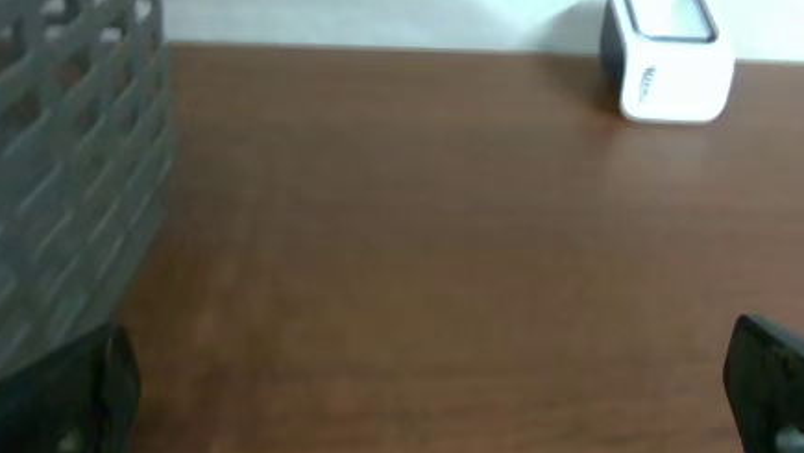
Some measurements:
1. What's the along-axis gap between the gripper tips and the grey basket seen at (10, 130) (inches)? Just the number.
4.2
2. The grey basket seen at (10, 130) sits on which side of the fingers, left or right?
left
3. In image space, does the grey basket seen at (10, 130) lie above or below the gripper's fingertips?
above
